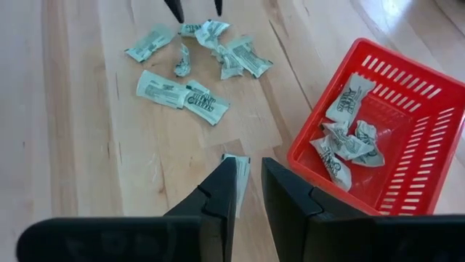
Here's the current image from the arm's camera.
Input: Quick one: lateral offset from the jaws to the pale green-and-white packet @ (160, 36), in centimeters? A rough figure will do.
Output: 10 left
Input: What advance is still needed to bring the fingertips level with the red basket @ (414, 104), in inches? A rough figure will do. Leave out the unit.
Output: 6
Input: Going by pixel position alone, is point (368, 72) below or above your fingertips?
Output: above
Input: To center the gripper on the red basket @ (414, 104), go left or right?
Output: right
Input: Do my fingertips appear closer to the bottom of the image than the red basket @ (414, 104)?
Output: yes
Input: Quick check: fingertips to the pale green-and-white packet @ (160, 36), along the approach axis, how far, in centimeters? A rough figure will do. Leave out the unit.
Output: 24
